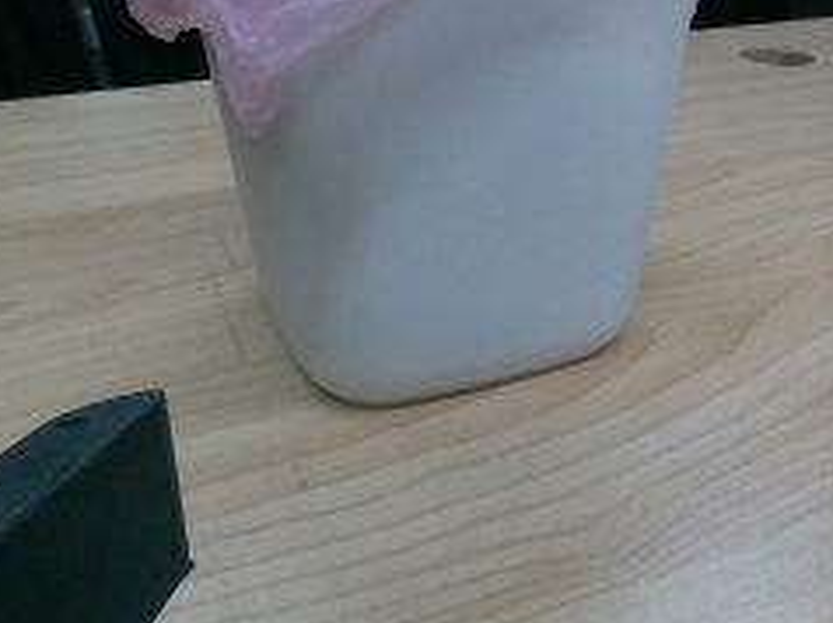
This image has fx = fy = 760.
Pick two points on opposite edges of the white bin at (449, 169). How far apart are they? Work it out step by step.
True size ≈ 10.1 cm
Edge pixels: (243, 194), (656, 194)
Apparent size = 656 − 243 = 413 px
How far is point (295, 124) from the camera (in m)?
0.151
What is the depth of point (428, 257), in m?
0.177
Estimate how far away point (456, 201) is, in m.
0.170
